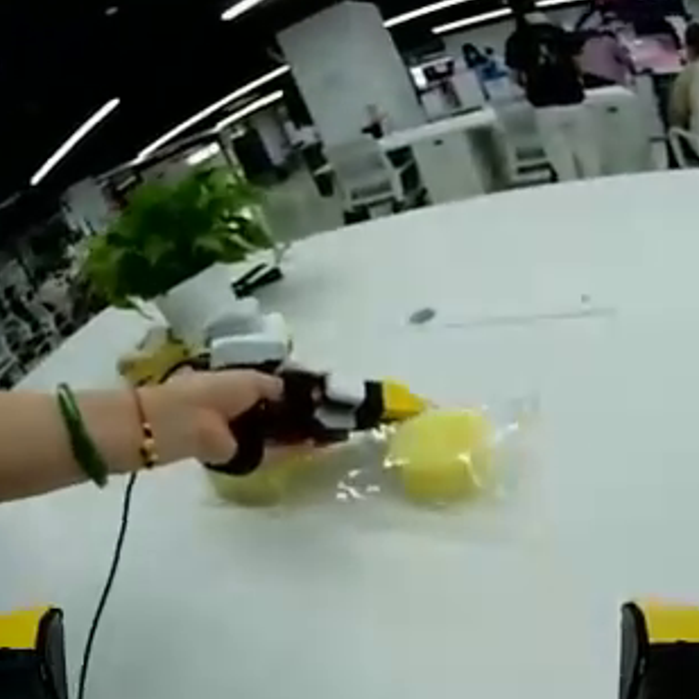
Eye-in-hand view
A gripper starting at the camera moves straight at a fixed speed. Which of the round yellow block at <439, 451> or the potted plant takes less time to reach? the round yellow block
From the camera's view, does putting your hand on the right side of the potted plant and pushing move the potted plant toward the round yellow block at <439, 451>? no
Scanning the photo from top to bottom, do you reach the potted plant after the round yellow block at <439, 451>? no
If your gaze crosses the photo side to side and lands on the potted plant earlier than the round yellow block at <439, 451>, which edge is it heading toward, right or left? right
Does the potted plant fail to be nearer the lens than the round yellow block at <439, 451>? yes
